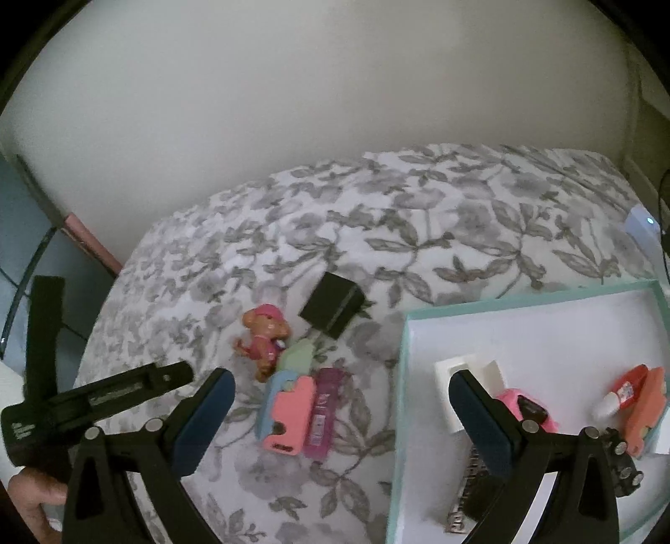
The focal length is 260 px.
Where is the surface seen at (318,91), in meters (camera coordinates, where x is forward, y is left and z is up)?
(0.347, 0.038, 0.357)

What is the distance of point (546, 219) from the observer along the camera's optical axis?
20.7 centimetres

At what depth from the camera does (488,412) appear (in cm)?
6.9

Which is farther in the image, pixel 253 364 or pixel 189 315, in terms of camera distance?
pixel 189 315

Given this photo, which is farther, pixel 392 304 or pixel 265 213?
pixel 265 213

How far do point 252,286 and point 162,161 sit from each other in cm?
54.6

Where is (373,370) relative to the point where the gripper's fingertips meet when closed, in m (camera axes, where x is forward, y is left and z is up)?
(0.075, -0.026, -0.025)

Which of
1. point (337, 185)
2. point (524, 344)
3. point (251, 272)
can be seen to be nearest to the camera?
point (524, 344)

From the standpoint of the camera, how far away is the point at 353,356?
21.7 centimetres

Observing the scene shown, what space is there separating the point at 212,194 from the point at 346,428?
64.4 cm

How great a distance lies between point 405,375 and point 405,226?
16.5 cm

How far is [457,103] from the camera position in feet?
1.016

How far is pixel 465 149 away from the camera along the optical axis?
12.60 inches

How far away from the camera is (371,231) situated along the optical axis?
11.18 inches

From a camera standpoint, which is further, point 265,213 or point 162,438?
point 265,213

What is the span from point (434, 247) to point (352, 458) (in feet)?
0.678

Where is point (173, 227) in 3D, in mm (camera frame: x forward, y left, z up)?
(556, 432, 178)

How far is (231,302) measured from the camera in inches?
12.12

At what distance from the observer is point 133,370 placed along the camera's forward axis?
0.105 meters

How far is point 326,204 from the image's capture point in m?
0.348

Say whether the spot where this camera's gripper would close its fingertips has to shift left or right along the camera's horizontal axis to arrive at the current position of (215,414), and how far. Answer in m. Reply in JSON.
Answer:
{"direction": "left", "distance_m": 0.048}

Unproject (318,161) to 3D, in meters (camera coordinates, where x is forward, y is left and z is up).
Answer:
(0.462, 0.042, 0.265)

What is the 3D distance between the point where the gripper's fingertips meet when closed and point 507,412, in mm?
83

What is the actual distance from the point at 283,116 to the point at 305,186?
0.169 m

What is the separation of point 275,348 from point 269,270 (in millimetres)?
123

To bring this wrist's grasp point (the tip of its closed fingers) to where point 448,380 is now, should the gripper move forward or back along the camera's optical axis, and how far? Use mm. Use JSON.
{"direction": "forward", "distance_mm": 20}

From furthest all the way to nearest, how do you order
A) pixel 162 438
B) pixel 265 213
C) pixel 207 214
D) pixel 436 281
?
1. pixel 207 214
2. pixel 265 213
3. pixel 436 281
4. pixel 162 438
